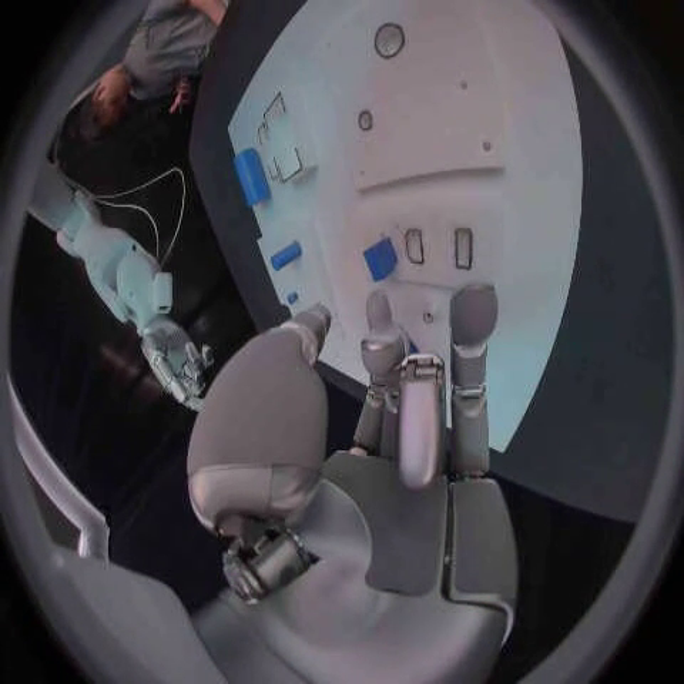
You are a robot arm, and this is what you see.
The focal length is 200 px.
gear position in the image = Can't see any gear
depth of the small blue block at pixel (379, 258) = 5 in
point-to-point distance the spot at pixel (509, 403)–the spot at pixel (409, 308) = 5 in
